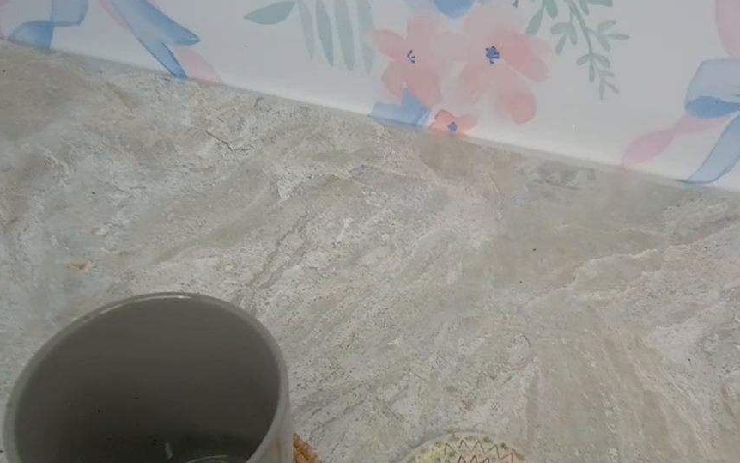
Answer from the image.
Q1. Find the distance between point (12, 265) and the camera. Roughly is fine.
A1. 0.39 m

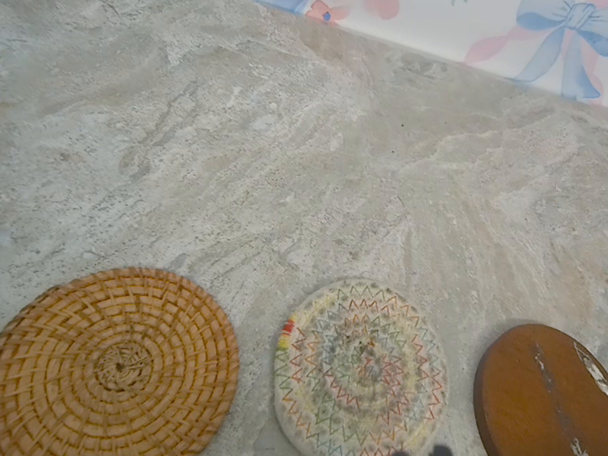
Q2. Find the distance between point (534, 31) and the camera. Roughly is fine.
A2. 0.47 m

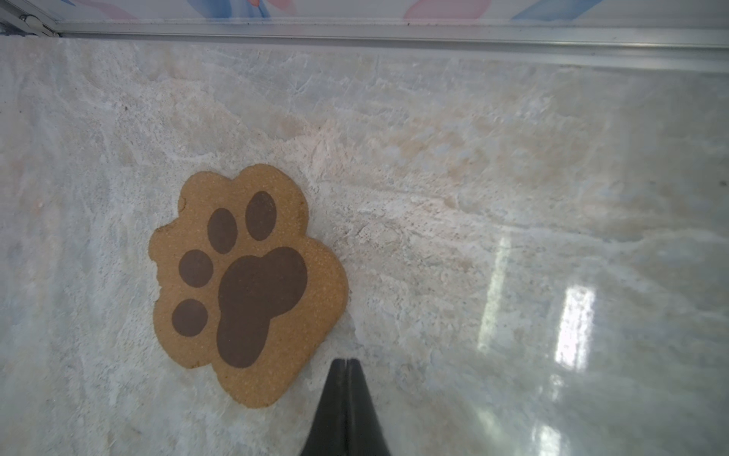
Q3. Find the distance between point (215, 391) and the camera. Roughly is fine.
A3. 0.14 m

